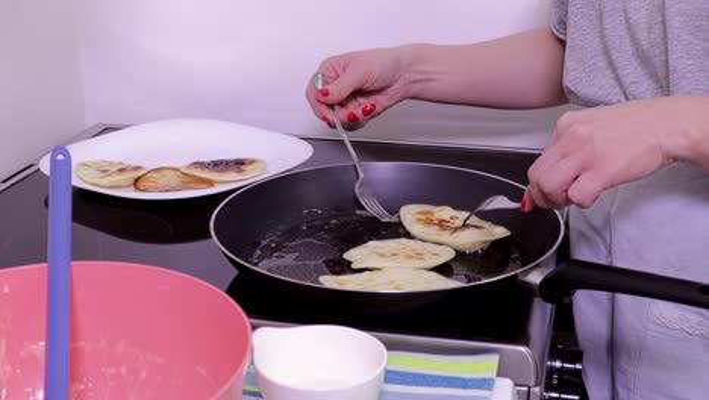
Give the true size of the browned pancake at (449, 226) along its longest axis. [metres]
It comes to about 0.091 metres.
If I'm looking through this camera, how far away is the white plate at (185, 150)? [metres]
1.227 metres or so.
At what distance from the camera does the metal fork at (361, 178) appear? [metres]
That's 1.110 metres.
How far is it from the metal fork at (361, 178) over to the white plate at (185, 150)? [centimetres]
Around 21.1 centimetres.
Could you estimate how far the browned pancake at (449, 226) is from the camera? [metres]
Estimated at 1.052 metres.
